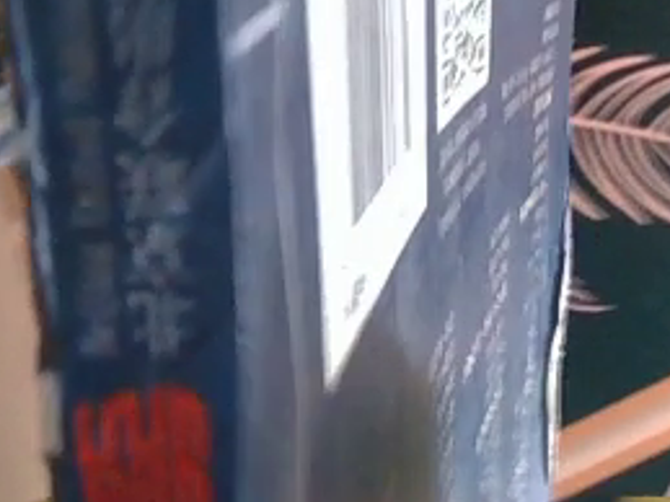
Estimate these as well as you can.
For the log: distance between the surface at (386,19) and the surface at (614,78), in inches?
29.8 inches
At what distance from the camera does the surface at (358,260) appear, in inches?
2.6 inches
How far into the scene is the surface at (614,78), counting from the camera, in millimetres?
782 millimetres
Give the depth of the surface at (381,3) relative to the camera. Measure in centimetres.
6.5 centimetres
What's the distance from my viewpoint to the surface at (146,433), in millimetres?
52 millimetres
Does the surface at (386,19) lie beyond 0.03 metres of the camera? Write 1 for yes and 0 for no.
1
